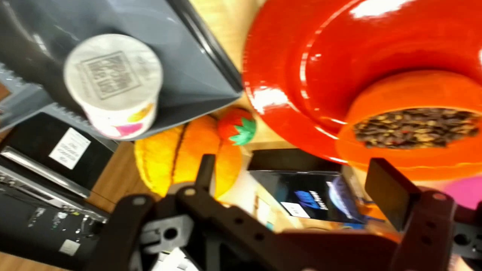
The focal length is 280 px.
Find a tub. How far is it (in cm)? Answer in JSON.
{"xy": [113, 73], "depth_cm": 24.6}
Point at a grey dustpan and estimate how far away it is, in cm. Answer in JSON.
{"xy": [191, 71], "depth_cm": 28.9}
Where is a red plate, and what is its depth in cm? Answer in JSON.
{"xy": [286, 49], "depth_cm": 22.3}
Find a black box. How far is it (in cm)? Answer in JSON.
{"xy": [301, 191], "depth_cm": 40.1}
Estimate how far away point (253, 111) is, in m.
0.327
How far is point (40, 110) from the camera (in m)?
0.280
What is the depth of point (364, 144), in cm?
29.0
